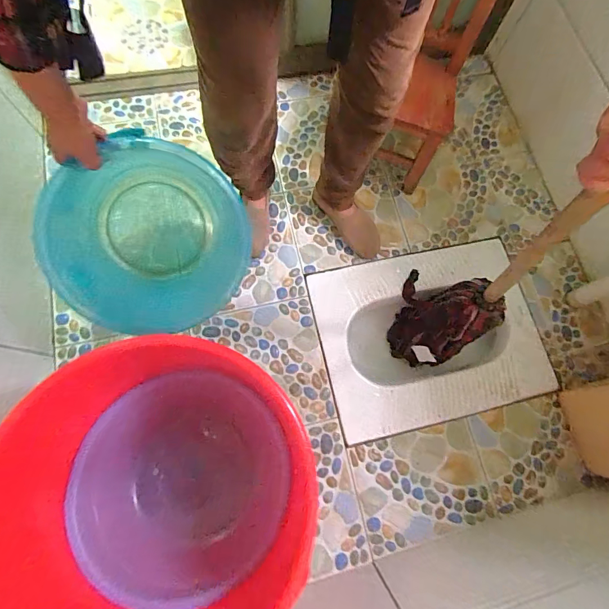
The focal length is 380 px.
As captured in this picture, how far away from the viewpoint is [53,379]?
0.483 metres

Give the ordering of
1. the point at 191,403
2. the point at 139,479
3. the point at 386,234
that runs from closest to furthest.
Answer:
the point at 139,479 → the point at 191,403 → the point at 386,234

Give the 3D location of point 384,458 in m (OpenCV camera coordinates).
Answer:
(0.184, 0.348, 0.875)

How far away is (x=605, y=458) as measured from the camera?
0.883 metres

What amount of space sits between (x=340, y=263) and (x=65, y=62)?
691 millimetres

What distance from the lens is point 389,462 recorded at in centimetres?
87.4

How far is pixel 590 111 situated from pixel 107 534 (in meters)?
1.436

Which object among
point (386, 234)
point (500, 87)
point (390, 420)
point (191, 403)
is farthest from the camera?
point (500, 87)

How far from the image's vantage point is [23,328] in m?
0.750

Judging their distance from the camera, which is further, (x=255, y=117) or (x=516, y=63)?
(x=516, y=63)

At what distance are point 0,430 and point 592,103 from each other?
1423mm

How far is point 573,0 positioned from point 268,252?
0.910 m

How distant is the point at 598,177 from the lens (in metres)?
0.347

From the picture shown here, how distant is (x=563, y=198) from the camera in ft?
3.355

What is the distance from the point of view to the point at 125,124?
992 millimetres

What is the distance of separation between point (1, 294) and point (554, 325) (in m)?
1.263

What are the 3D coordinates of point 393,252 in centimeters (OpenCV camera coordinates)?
(23.8, -13.9, 99.2)

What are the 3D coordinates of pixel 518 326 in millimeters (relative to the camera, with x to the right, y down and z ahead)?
(573, 57, 995)

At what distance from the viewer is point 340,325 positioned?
933mm

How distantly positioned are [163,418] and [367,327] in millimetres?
573

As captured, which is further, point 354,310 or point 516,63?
point 516,63

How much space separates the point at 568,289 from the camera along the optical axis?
1039 mm

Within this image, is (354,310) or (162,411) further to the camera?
(354,310)
